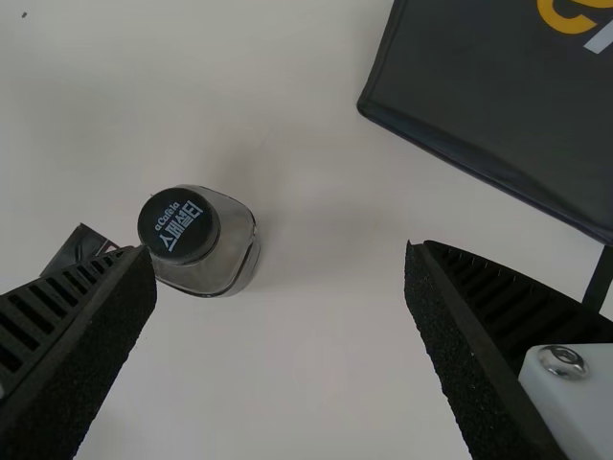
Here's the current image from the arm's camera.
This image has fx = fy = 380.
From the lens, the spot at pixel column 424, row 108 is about 33.5cm away.
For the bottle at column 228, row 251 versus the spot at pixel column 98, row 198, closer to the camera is the bottle at column 228, row 251.
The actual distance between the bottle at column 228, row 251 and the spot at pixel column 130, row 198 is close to 19.0cm.
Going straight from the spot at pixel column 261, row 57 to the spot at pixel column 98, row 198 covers 21.9cm.
